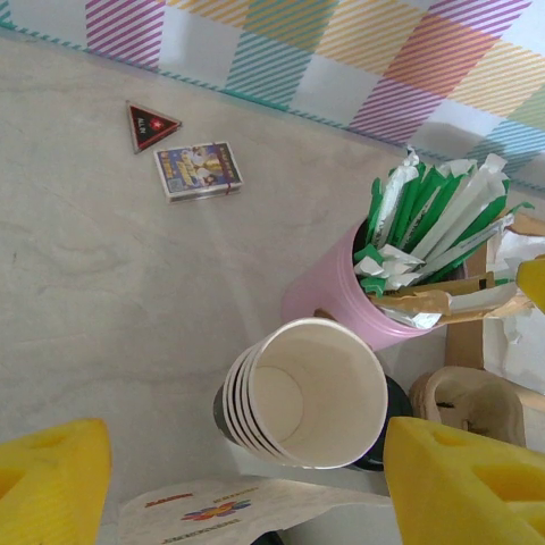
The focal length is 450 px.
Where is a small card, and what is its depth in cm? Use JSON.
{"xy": [196, 170], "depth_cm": 48.8}
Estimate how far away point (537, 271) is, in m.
0.251
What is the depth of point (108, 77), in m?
0.524
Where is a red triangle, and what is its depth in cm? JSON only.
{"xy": [150, 122], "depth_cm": 50.9}
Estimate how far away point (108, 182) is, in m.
0.475
